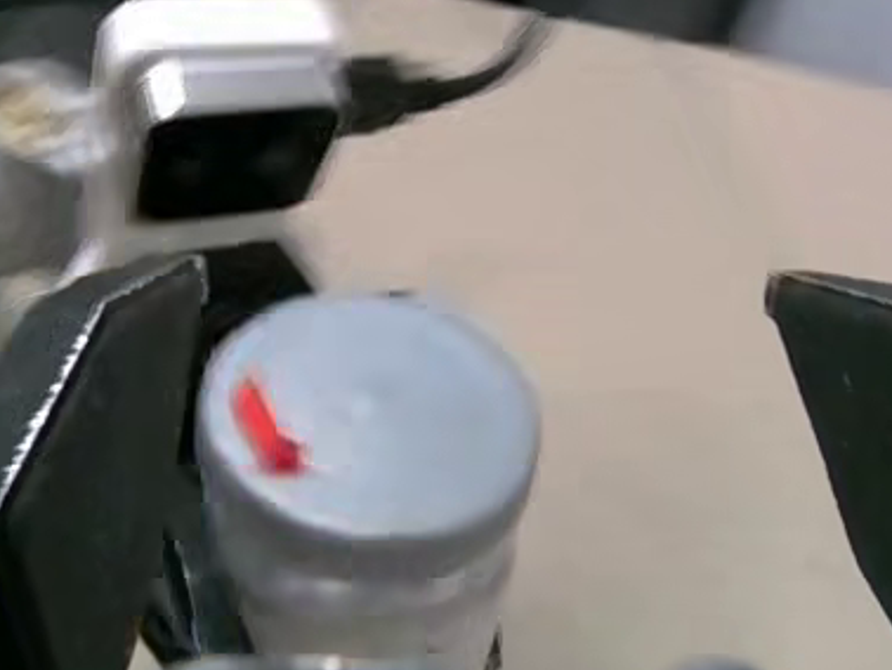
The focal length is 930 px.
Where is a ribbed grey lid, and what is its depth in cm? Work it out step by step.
Pixel: (414, 418)
Edges: (199, 435), (536, 435)
Apparent size = 536 - 199 = 337 px
Real size ≈ 4.7 cm
Distance from the camera = focal length · real size / apparent size = 930 · 4.7 / 337 = 13.0 cm
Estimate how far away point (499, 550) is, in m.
0.131
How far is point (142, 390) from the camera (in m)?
0.079
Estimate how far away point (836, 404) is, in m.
0.089
